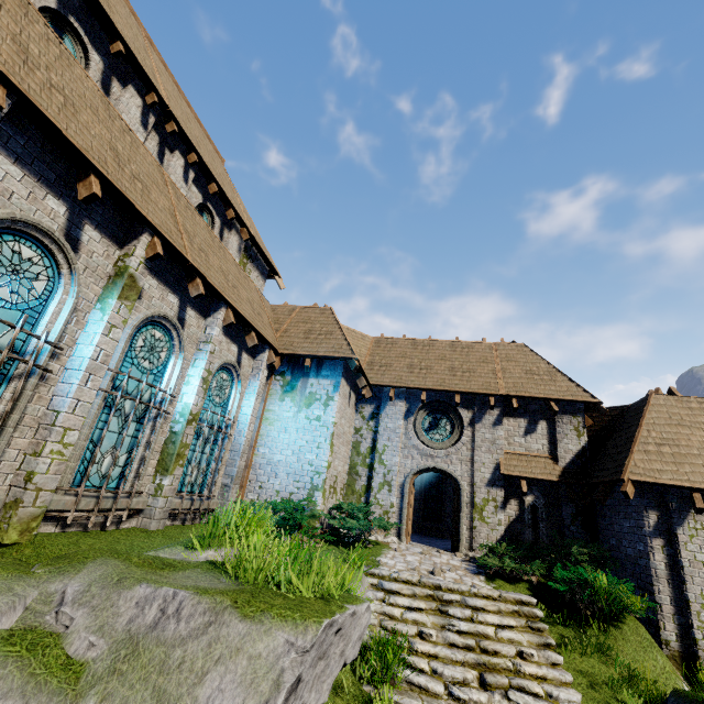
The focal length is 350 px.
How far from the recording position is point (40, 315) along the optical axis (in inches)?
231

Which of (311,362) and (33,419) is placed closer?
(33,419)

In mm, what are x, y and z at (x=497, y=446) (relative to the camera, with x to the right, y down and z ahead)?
(5612, 3622, 13555)

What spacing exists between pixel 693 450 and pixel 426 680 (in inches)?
378

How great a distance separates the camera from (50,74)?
6086mm

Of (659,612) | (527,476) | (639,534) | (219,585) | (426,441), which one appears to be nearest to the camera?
(219,585)

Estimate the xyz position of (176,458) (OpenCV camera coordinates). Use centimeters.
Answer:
(-422, 255, 847)

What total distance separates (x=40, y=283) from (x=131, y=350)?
215cm

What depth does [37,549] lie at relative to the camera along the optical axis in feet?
17.4

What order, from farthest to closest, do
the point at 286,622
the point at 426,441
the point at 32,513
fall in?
the point at 426,441 → the point at 32,513 → the point at 286,622

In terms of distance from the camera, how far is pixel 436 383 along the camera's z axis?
14.8 meters

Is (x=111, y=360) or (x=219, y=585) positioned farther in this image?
(x=111, y=360)

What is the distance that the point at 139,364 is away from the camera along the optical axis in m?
7.88

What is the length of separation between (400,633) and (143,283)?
31.2ft

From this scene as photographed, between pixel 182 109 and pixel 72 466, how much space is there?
14329mm

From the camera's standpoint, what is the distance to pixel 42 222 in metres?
5.65

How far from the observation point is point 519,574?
33.4ft

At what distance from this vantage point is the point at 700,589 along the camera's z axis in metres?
8.60

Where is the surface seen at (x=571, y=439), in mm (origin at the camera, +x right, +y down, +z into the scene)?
(8183, 3261, 13125)

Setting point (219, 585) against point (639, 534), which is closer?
point (219, 585)

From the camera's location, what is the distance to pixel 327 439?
1213cm

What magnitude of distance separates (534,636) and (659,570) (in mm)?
3895

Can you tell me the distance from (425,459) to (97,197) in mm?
12790
